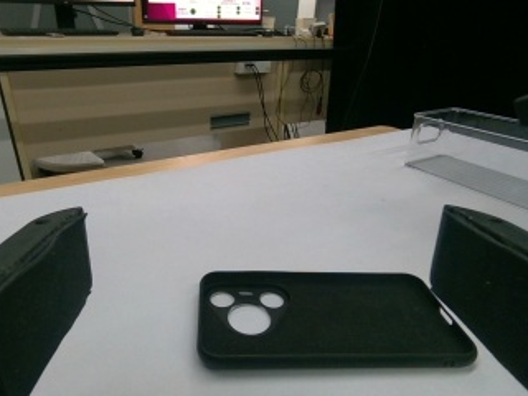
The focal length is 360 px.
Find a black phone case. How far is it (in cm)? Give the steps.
Position in the image: (353, 319)
Edges: (198, 320), (452, 320)
Apparent size = 452 − 198 = 254 px
Physical size ≈ 17.3 cm
Depth = focal length × physical size / apparent size = 360 × 17.3 / 254 = 24.5 cm
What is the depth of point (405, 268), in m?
0.29
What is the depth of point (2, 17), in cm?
186.3
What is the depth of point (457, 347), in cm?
22.1
